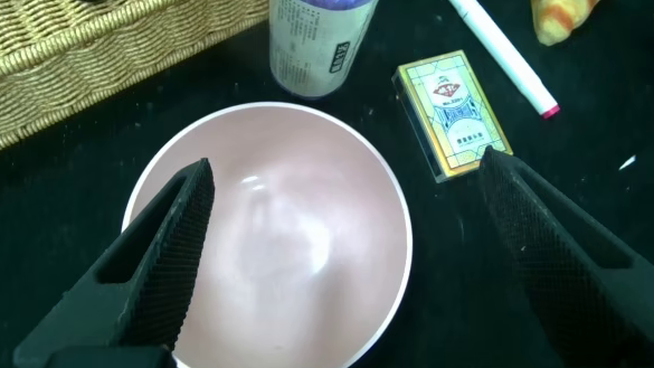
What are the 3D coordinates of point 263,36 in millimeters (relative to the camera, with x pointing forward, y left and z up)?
(293, 53, 122)

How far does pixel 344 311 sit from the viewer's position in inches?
8.59

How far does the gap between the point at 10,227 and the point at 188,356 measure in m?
0.160

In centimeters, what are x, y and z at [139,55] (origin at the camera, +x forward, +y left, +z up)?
(24.5, 13.1, 9.0)

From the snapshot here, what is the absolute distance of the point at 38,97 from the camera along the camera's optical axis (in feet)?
0.729

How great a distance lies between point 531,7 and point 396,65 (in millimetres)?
159

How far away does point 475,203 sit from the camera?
0.939 ft

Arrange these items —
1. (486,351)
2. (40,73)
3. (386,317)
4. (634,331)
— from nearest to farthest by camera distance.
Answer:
1. (634,331)
2. (386,317)
3. (40,73)
4. (486,351)

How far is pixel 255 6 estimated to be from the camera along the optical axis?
0.899 feet

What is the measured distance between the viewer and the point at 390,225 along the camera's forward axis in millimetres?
211

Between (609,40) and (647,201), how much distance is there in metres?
0.159

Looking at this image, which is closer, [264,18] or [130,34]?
[130,34]

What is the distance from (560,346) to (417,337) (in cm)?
18.2

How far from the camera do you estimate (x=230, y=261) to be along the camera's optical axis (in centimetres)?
24.1

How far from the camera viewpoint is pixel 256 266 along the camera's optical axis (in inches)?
9.57

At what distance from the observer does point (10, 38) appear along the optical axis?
25.2 cm

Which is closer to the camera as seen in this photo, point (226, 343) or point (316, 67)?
point (226, 343)

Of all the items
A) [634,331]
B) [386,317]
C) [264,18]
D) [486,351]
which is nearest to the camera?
[634,331]

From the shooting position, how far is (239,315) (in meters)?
0.228

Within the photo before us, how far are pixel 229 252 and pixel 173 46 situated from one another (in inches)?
6.10

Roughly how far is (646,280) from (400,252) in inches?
5.17

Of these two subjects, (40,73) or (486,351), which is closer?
(40,73)

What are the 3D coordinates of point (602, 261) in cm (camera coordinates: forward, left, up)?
(8.0, -6.0, -1.7)
